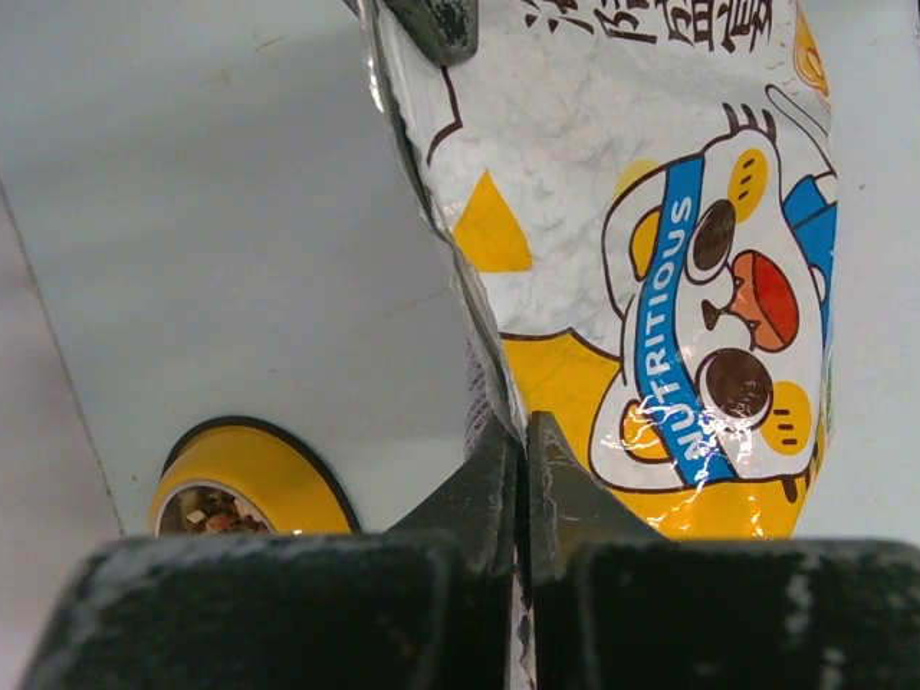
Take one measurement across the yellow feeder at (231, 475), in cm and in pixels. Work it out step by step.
True size: about 14.4 cm
Endpoints: (163, 475), (332, 475)
Size in pixels = 332 - 163 = 169 px
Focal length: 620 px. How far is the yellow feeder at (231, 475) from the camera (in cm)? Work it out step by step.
Depth = focal length * true size / size in pixels = 620 * 14.4 / 169 = 52.8 cm
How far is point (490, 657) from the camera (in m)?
0.06
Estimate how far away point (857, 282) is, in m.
0.35
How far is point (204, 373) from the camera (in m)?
0.52
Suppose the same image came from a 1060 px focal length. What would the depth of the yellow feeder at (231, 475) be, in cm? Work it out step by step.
Depth = focal length * true size / size in pixels = 1060 * 14.4 / 169 = 90.3 cm
